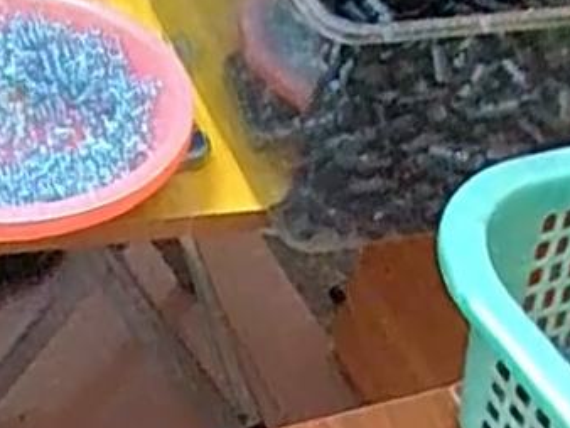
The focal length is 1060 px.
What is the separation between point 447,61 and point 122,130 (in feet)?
0.638

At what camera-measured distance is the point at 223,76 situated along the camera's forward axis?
0.658 meters

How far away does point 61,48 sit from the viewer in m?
0.586

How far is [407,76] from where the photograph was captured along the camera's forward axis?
609 millimetres

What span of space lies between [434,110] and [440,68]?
36 millimetres

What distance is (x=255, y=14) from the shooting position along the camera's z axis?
0.621 meters

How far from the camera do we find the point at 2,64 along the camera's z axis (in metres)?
0.576

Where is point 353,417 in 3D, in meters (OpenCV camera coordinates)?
(0.028, 0.082, 0.428)

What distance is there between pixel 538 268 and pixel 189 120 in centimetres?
20.0

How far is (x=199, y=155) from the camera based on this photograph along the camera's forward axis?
583mm

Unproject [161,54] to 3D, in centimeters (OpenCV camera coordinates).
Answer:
(-6.8, -8.6, 58.0)

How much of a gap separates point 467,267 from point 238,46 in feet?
1.028

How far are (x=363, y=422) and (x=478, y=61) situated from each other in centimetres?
27.4

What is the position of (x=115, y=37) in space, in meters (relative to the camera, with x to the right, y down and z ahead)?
(-0.094, -0.097, 0.589)

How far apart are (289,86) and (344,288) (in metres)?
0.692

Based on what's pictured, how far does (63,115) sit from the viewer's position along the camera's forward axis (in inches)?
22.17

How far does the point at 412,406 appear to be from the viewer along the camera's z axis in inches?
17.43

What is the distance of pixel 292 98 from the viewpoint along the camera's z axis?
0.593m
